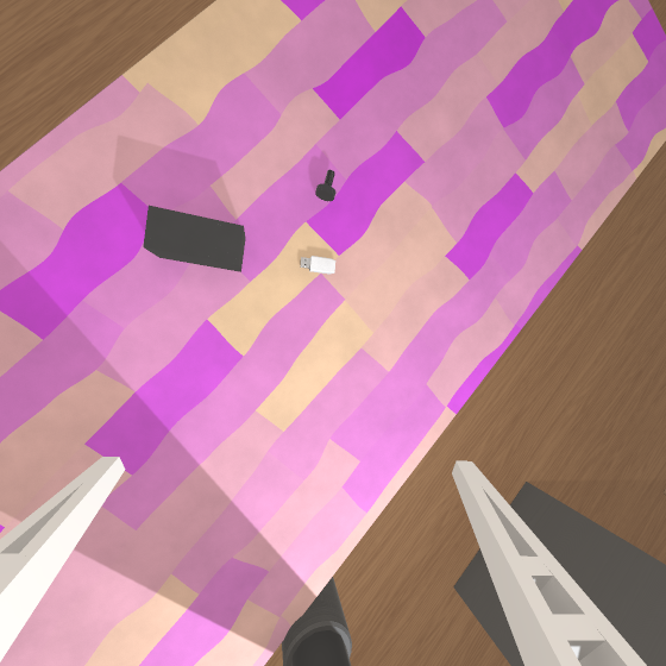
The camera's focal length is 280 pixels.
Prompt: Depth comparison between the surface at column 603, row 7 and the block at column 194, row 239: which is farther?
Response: the surface at column 603, row 7

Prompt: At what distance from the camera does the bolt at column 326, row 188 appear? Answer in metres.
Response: 0.332 meters

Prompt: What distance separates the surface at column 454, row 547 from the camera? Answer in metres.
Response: 1.279 meters

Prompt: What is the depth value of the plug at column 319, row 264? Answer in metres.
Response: 0.348 meters

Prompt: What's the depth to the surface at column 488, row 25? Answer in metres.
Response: 0.406 meters

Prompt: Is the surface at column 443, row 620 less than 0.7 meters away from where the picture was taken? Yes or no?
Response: no

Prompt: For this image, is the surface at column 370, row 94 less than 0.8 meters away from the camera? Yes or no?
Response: yes

